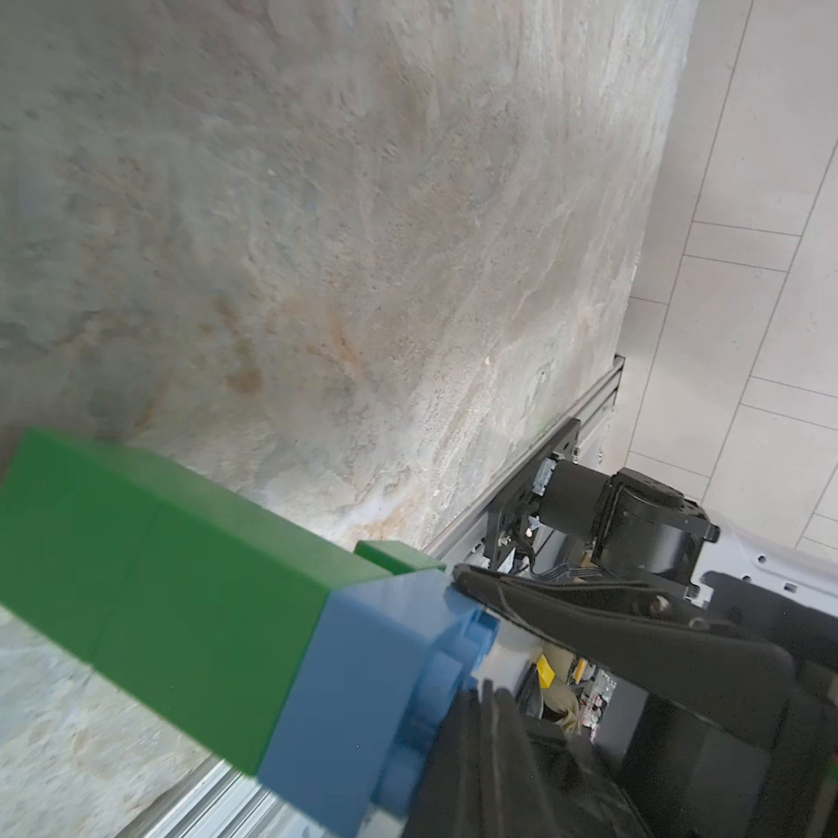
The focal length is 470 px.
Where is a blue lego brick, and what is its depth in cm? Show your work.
Pixel: (400, 641)
Endpoints: (303, 660), (438, 727)
Size in pixels = sqrt((438 - 303)**2 + (727 - 660)**2) = 151 px
Physical size ~ 2.4 cm
Depth = focal length * physical size / size in pixels = 470 * 2.4 / 151 = 7.5 cm
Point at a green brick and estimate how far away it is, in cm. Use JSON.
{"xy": [177, 586], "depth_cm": 7.8}
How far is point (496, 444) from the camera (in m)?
0.311
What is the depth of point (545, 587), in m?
0.131
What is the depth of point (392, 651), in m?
0.073
